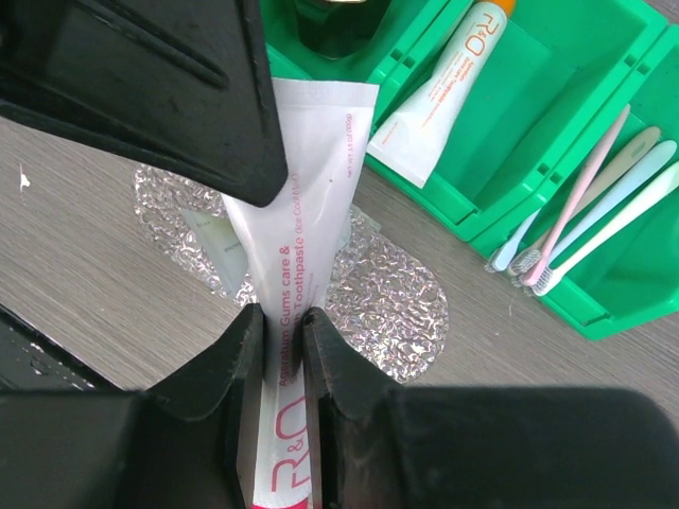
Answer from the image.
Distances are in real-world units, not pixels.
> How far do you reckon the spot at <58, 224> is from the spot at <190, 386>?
36.1 cm
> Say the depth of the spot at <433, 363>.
38.7 cm
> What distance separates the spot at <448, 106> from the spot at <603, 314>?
18.7 cm
